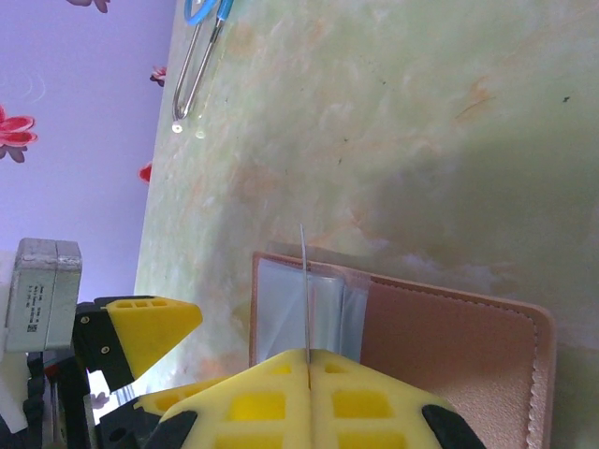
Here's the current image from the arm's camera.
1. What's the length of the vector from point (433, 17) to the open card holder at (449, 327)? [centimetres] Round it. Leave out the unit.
11
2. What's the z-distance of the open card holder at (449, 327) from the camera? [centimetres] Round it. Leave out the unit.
11
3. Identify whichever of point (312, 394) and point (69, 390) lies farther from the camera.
point (69, 390)
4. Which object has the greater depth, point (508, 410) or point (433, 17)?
point (433, 17)
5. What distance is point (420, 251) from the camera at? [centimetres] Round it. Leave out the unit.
13
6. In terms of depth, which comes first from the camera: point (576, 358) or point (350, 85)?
point (576, 358)
